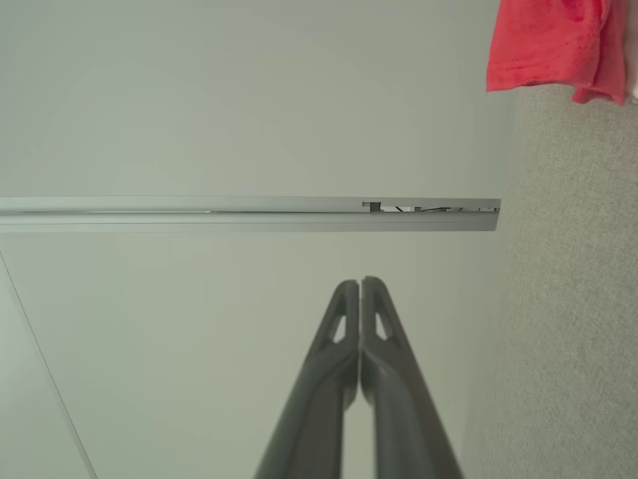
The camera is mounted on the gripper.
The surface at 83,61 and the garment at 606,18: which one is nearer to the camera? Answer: the garment at 606,18
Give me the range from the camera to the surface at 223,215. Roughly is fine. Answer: 75 cm
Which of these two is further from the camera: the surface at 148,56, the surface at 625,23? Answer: the surface at 148,56
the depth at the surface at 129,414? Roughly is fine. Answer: 96 cm
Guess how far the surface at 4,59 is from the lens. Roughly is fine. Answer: 69 cm
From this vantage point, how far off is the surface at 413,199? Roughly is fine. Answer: 70 cm
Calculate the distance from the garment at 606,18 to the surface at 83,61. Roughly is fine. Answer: 75 cm
